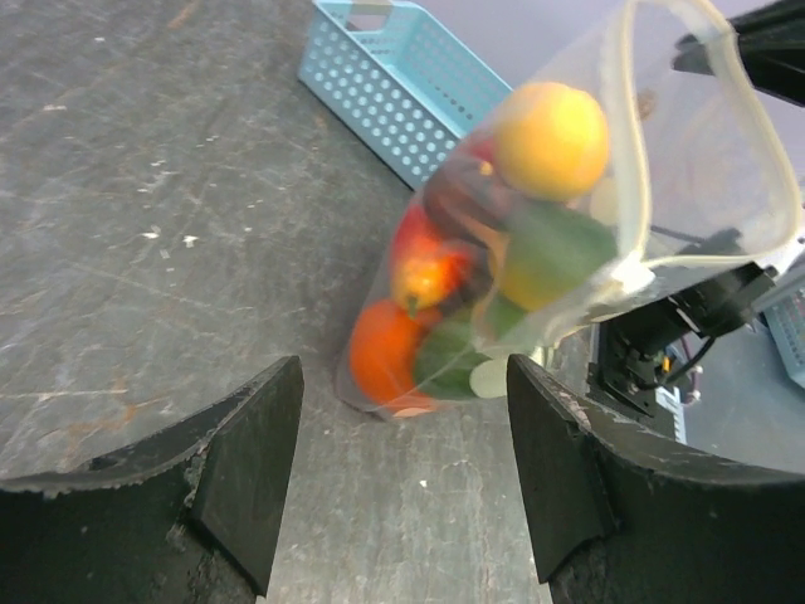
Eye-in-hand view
Distance from the end of the fingers to the green fruit at column 445, row 361, please. (in centimeters) Tell me briefly. -> Around 9.9 centimetres to the green fruit at column 445, row 361.
